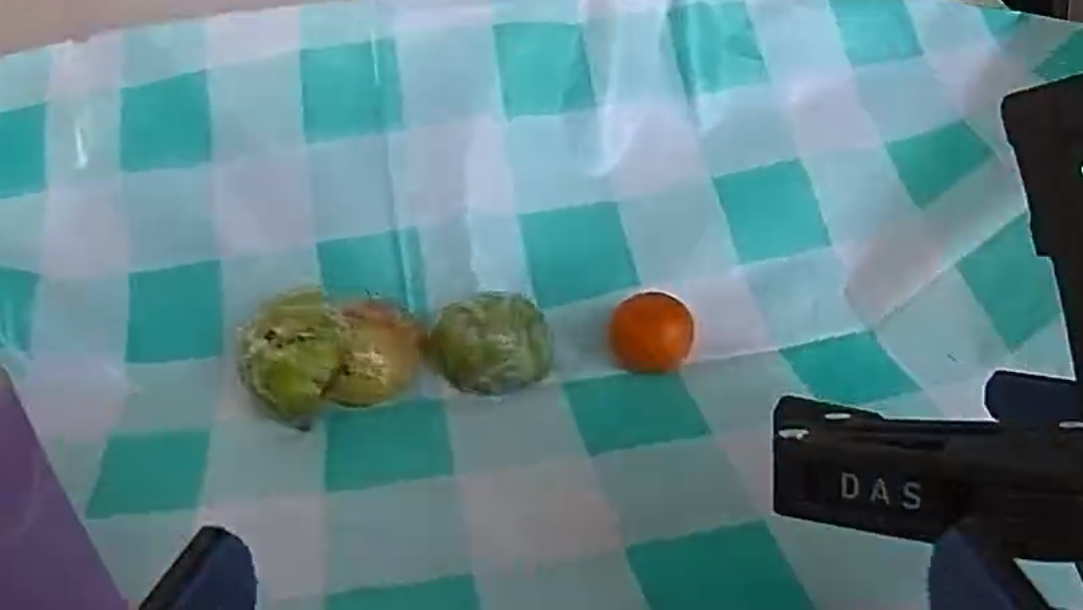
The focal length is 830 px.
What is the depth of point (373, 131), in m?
0.442
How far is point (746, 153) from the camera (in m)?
0.480
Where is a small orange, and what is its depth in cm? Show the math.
Position in the image: (654, 331)
Endpoints: (609, 331), (694, 331)
Size in pixels = 694 - 609 = 85 px
Physical size ≈ 4.1 cm
Depth = focal length × physical size / size in pixels = 830 × 4.1 / 85 = 40.0 cm
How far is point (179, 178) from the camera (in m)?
0.423
